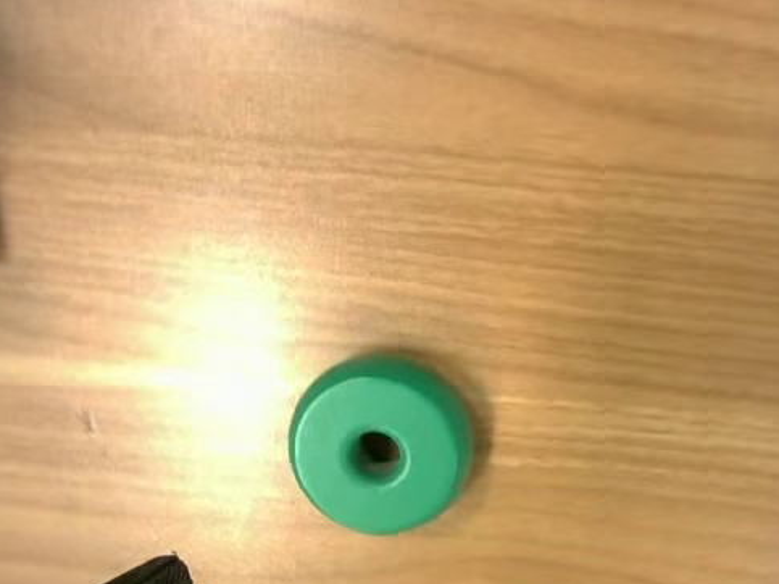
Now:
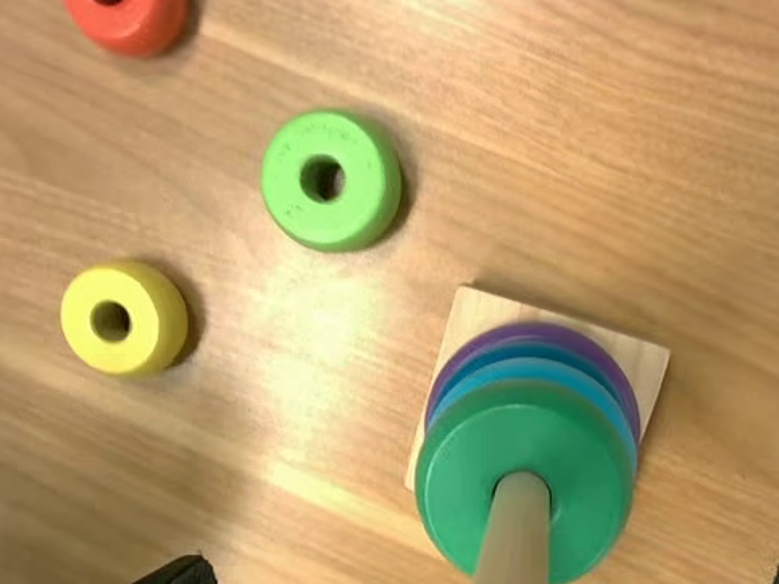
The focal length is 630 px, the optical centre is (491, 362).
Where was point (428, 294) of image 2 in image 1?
out of view
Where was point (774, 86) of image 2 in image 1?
out of view
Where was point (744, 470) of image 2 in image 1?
[92, 122]
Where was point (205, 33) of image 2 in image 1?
out of view
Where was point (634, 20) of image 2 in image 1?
out of view
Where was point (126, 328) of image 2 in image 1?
out of view
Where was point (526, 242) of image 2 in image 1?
out of view
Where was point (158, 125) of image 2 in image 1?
out of view
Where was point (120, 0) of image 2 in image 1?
out of view
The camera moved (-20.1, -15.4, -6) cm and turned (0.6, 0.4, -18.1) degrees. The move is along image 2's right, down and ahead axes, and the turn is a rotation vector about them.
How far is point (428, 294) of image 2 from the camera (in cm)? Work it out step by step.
In image 1: out of view, so can't triangulate
Estimated depth ≈ 25.5 cm
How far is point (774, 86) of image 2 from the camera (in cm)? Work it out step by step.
In image 1: out of view, so can't triangulate
Estimated depth ≈ 22.8 cm
